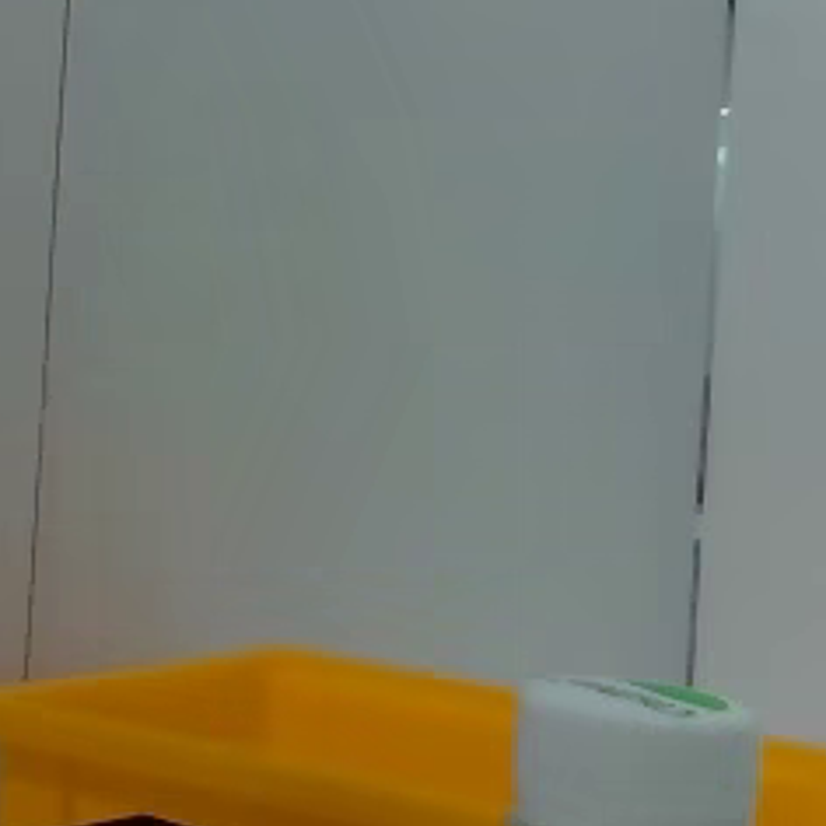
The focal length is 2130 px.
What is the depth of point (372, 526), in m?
0.753
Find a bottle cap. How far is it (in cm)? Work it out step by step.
Position in the image: (624, 768)
Opposite edges: (520, 759), (758, 775)
Apparent size = √((758 − 520)² + (775 − 759)²) = 239 px
Actual size ≈ 3.0 cm
Depth = focal length × actual size ÷ apparent size = 2130 × 3.0 ÷ 239 = 26.7 cm
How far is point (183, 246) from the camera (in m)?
0.665
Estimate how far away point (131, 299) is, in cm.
64.7
